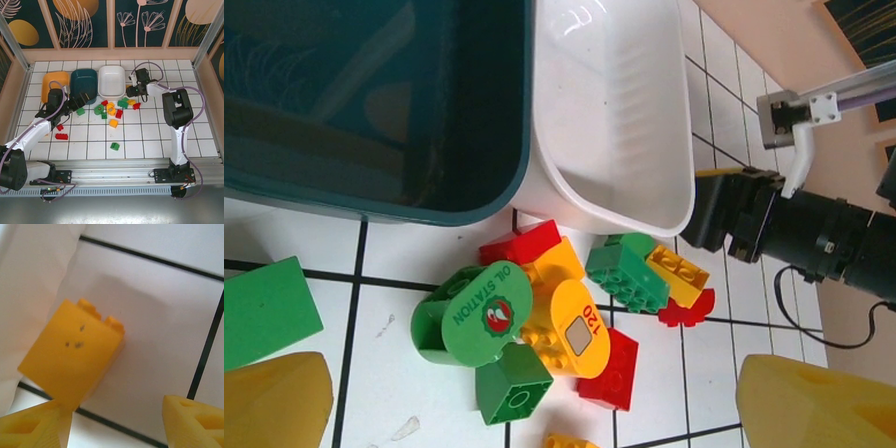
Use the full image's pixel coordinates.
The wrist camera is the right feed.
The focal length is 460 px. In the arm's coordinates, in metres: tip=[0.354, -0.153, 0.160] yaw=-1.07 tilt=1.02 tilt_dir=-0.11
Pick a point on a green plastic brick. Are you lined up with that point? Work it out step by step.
Green plastic brick: at (247, 311)
Where the gripper would land, going straight down: (297, 364)
Offset right in the picture ≈ -0.029 m
Offset up in the picture ≈ 0.019 m
Picture right, in the arm's axes = (cos(yaw), sin(yaw)) = (cos(-1.07), sin(-1.07)) = (0.480, -0.877)
Picture up, in the arm's axes = (-sin(yaw), cos(yaw)) = (0.877, 0.480)
Move = offset right × picture right + offset up × picture up = -0.029 × (0.480, -0.877) + 0.019 × (0.877, 0.480) = (0.003, 0.035) m
New position = tip + move = (0.354, -0.153) + (0.003, 0.035) = (0.357, -0.118) m
Distance to move = √(0.003² + 0.035²) = 0.035 m
Lined up (within 0.02 m)? 0.035 ≥ 0.02, so no
